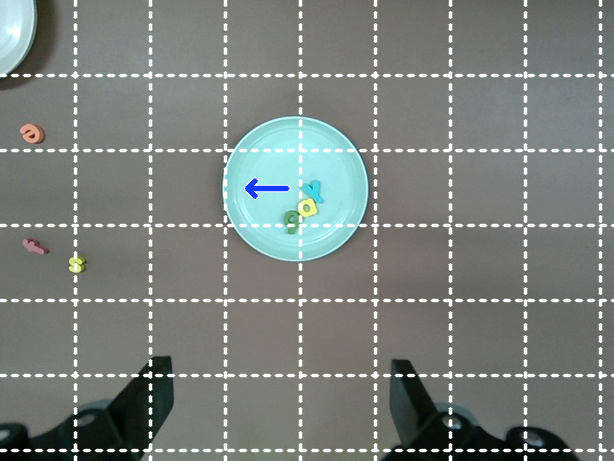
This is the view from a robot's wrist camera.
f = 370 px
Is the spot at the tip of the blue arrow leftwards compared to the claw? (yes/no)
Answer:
Yes
